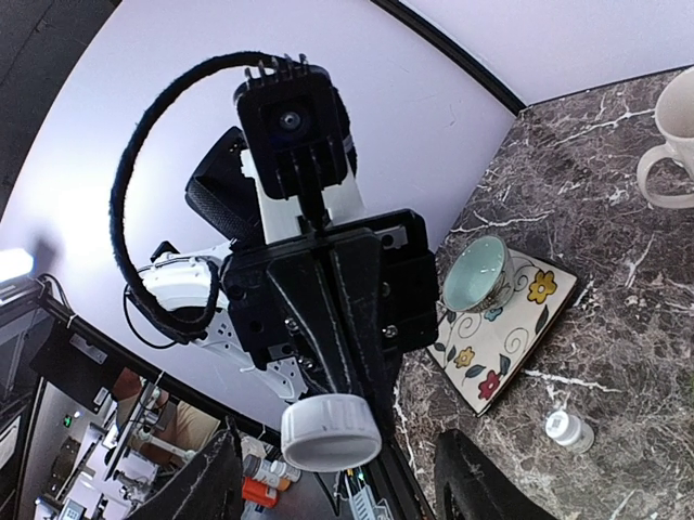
On the horizontal axis of the image, the small white bottle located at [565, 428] is positioned relative to the gripper on the right.
If the robot picked up the white cap located at [331, 433], it would carry it to the small white bottle by moving it to the right in the frame.
toward the white cap located at [331, 433], the camera-relative depth direction for the small white bottle: closer
